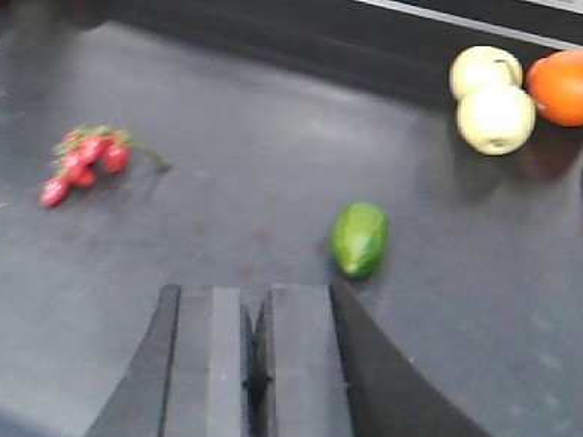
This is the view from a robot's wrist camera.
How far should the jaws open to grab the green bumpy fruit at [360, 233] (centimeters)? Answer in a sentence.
Measured across, the green bumpy fruit at [360, 233] comes to 4.8 cm.
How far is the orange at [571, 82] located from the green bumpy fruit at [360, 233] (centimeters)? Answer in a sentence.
The distance of the orange at [571, 82] from the green bumpy fruit at [360, 233] is about 37.2 cm.
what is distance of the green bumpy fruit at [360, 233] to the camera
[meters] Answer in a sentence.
From where the picture was taken, the green bumpy fruit at [360, 233] is about 0.662 m away.
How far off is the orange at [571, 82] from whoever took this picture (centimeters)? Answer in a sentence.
The distance between the lens and the orange at [571, 82] is 86.0 cm.
